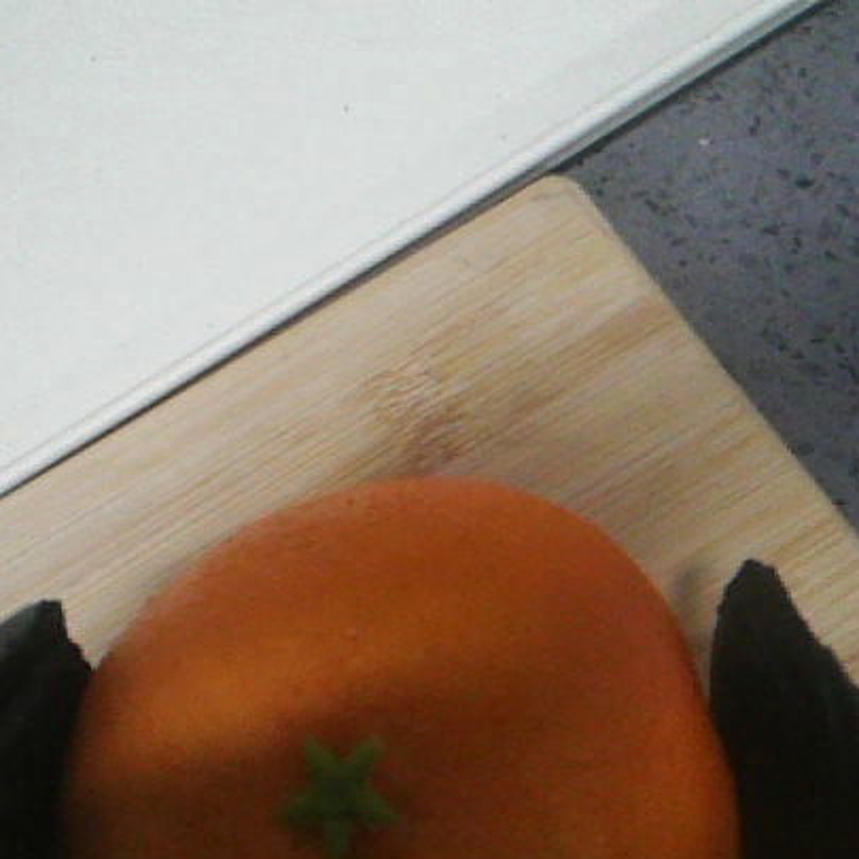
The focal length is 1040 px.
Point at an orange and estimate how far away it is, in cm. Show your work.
Location: (446, 641)
Edge pixels: (75, 747), (720, 747)
Size in the image = 720 - 75 = 645 px
Actual size ≈ 6.3 cm
Depth = focal length · actual size / size in the image = 1040 · 6.3 / 645 = 10.2 cm
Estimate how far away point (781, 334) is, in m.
0.176
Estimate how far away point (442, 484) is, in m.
0.115
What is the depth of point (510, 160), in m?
0.172
